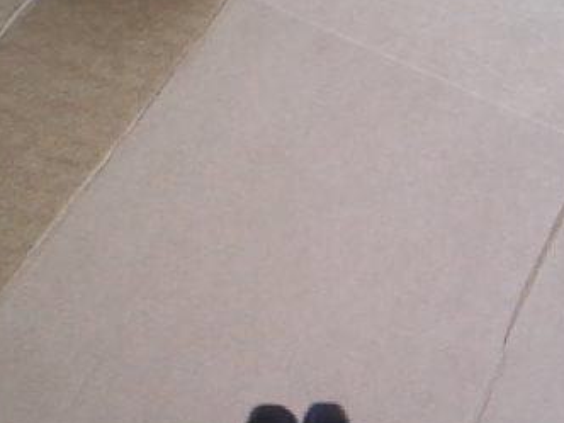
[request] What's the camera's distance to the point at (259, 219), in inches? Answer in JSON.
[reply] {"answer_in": 14.1}
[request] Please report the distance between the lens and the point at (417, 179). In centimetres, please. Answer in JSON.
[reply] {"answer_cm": 36.9}
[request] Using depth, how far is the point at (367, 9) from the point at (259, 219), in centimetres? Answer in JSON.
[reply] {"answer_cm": 13.1}
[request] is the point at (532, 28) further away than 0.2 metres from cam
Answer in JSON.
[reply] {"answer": true}
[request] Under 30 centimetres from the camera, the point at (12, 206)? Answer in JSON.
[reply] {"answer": false}
